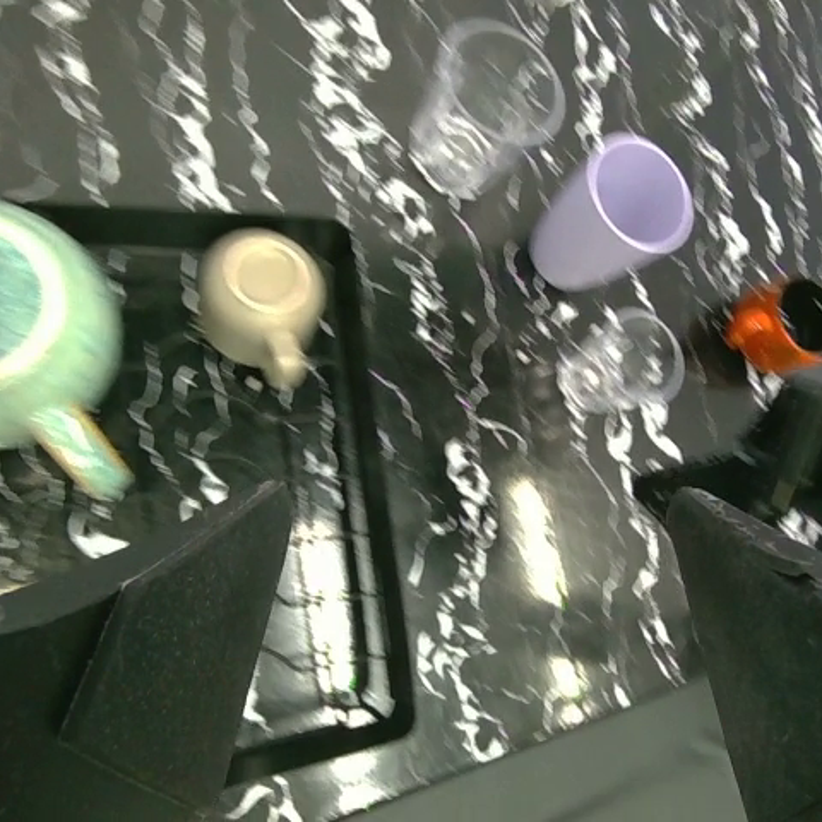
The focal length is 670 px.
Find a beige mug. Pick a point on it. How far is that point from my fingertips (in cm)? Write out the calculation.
Where the fingertips would meet: at (480, 504), depth ≈ 14.9 cm
Beige mug: at (259, 283), depth ≈ 34.1 cm
Forward = object depth - fingertip depth = 34.1 - 14.9 = 19.2 cm
Right of the fingertips ≈ -11.5 cm
Down from the fingertips ≈ -8.8 cm
Distance = sqrt(forward^2 + right^2 + down^2) = sqrt(19.2^2 + (-11.5)^2 + (-8.8)^2) = 24.0 cm
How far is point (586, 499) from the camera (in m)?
0.49
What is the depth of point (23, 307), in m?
0.27
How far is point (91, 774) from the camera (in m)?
0.08
